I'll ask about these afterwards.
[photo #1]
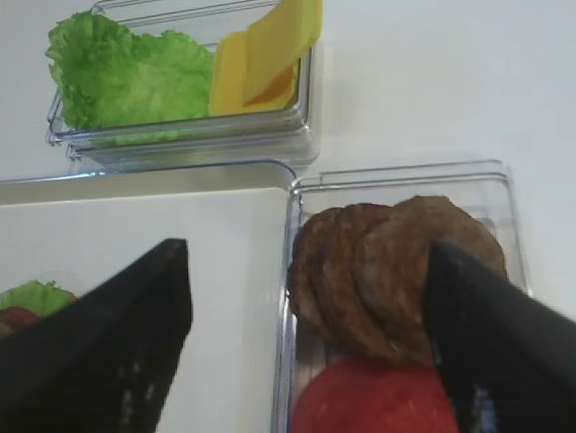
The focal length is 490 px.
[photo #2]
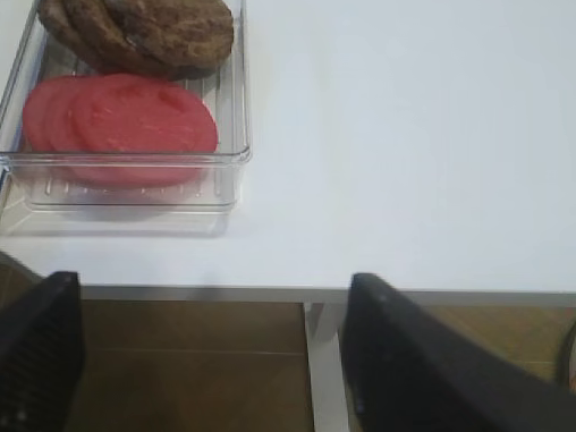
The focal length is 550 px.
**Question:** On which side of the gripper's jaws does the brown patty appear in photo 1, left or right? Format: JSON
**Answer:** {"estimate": "right"}

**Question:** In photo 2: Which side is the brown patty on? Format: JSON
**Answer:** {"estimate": "left"}

